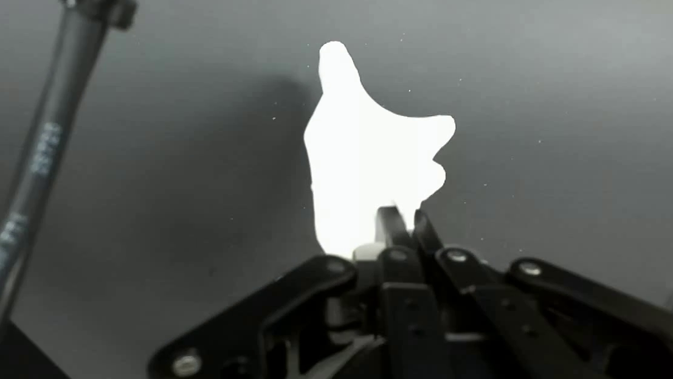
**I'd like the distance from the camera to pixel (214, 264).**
Around 39.9 cm.

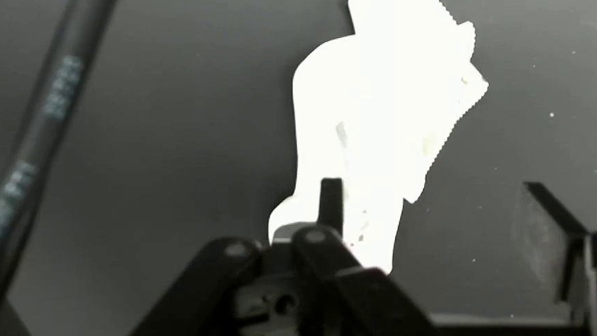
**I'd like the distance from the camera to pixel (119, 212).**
Around 34.6 cm.

